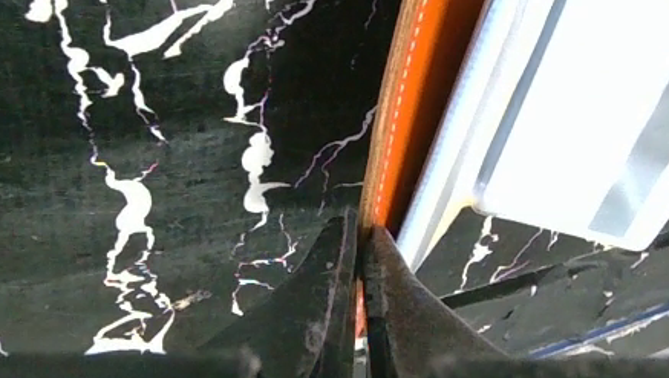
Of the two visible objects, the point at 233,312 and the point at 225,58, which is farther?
the point at 233,312

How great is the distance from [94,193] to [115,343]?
0.200 ft

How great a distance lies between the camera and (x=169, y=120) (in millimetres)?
157

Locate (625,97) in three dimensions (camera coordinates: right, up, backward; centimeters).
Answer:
(8.1, 2.6, -17.9)

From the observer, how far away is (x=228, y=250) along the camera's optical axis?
0.645 feet

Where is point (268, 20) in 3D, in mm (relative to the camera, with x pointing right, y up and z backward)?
(-15, 39, -150)

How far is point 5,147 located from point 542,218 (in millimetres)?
151

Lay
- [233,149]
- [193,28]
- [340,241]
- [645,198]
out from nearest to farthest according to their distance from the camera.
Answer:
1. [340,241]
2. [193,28]
3. [233,149]
4. [645,198]

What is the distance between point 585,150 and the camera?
0.19 m

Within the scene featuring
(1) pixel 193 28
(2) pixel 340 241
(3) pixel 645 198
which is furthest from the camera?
(3) pixel 645 198

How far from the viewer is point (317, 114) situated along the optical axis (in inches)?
6.93

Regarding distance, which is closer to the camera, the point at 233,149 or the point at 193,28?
the point at 193,28

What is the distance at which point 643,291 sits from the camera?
1.217 ft

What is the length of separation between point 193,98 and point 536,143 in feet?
0.32

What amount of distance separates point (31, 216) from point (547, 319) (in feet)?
0.85

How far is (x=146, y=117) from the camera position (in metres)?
0.15

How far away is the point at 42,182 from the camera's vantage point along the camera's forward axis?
6.10 inches

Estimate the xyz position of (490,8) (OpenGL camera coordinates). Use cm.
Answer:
(2.9, 3.4, -12.1)

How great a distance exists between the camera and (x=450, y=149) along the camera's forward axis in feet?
0.46

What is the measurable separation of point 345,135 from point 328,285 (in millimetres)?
89

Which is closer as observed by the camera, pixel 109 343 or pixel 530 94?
pixel 530 94

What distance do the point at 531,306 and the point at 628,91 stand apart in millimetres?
165

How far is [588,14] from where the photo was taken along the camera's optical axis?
0.16 metres
